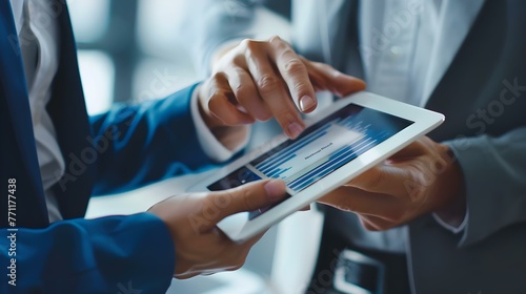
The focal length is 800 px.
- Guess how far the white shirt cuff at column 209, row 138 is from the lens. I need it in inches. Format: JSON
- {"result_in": 36.4}
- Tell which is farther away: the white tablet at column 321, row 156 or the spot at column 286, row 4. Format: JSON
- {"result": "spot at column 286, row 4"}
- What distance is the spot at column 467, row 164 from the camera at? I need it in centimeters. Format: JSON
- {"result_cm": 87.2}
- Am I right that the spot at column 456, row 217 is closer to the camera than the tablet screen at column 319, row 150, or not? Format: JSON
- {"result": false}
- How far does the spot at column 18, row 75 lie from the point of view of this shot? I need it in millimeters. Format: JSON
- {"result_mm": 708}
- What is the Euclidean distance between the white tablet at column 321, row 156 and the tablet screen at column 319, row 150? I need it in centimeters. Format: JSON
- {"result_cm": 1.7}
